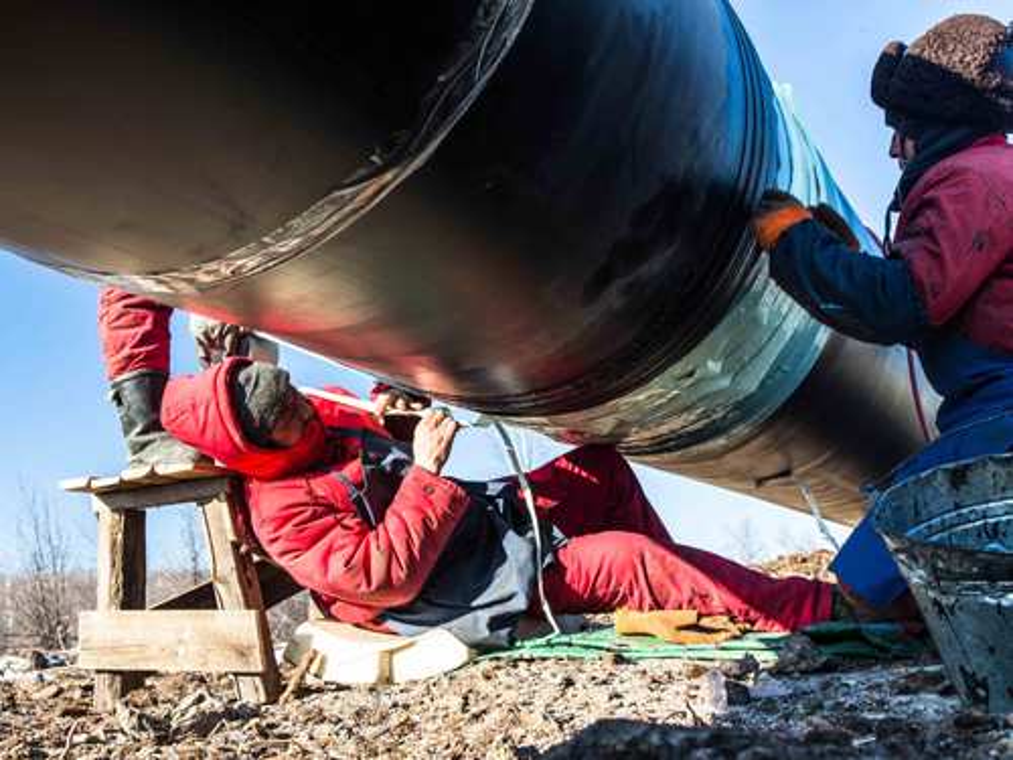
Operator: Where along the depth axis is the blue jacket sleeve at (847,286), counting from the camera?
Robot: around 1.84 m
Operator: Any idea how wide the wooden plank at (120,588) is?
Robot: around 0.11 m
Operator: longest dimension the wooden plank at (120,588)
Robot: around 0.47 m
